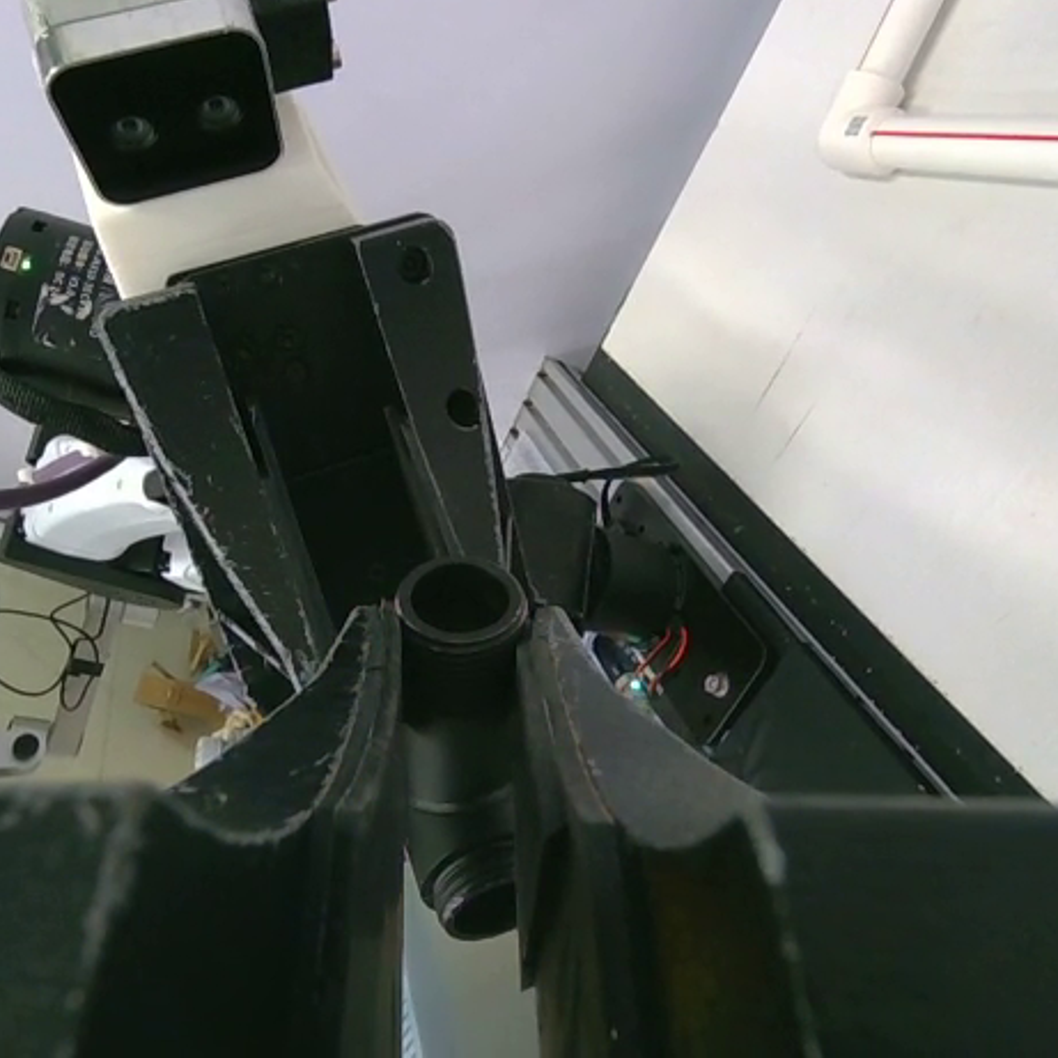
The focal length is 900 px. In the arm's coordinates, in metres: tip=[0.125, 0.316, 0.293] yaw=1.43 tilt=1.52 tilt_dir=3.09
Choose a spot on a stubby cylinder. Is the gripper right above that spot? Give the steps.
Stubby cylinder: at (464, 611)
Spot straight below the gripper: (467, 624)
Offset right in the image ≈ 0.005 m
Offset up in the image ≈ 0.000 m
Image right, in the arm's axes = (cos(yaw), sin(yaw)) = (cos(1.43), sin(1.43)) = (0.140, 0.990)
Image up, in the arm's axes = (-sin(yaw), cos(yaw)) = (-0.990, 0.140)
Move = offset right · image right + offset up · image up = 0.005 · (0.140, 0.990) + 0.000 · (-0.990, 0.140) = (0.001, 0.005) m
New position = tip + move = (0.125, 0.316) + (0.001, 0.005) = (0.126, 0.321) m
Length of the move = √(0.001² + 0.005²) = 0.005 m
Lined up (within 0.02 m)? 0.005 < 0.02, so yes
